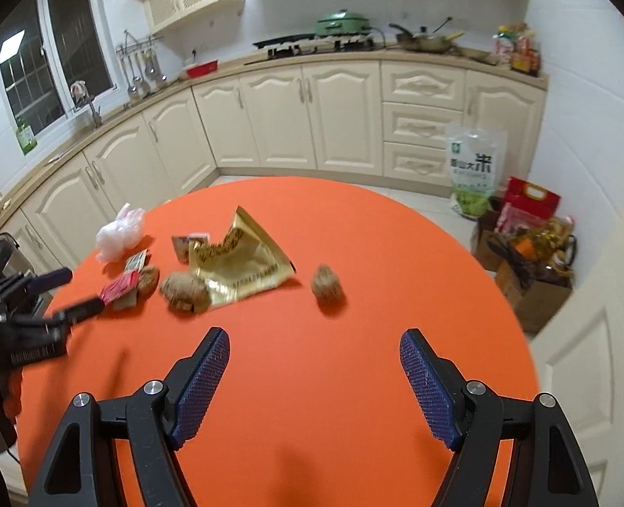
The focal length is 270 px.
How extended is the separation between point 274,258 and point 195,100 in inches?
74.40

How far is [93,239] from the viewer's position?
1.103 metres

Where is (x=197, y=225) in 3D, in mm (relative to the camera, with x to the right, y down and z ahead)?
(-142, -35, 317)

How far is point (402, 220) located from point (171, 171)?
1.730 m

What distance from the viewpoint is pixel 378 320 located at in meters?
0.197

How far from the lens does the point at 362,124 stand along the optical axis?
52.90 inches

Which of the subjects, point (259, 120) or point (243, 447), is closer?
point (243, 447)

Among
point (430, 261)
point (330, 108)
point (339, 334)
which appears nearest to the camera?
point (339, 334)

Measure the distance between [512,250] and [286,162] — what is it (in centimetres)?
142.1

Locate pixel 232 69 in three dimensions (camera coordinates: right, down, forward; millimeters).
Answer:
(-475, -1113, 1322)

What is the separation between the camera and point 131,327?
0.220 m

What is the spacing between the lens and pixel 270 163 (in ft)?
5.822

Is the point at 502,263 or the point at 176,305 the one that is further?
the point at 502,263

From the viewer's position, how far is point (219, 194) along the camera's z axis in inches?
14.20

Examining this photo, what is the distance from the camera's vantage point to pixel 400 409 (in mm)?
146

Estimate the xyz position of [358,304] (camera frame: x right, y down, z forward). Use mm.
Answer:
(37, 40, 210)

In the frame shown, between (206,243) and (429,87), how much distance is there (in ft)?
4.235

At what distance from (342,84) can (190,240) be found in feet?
4.319

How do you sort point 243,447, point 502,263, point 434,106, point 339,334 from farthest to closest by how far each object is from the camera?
point 434,106
point 502,263
point 339,334
point 243,447

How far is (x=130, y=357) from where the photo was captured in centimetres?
19.6

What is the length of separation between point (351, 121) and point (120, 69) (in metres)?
1.805

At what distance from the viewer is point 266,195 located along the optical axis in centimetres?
33.6

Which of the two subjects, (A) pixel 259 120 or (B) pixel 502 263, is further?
(A) pixel 259 120
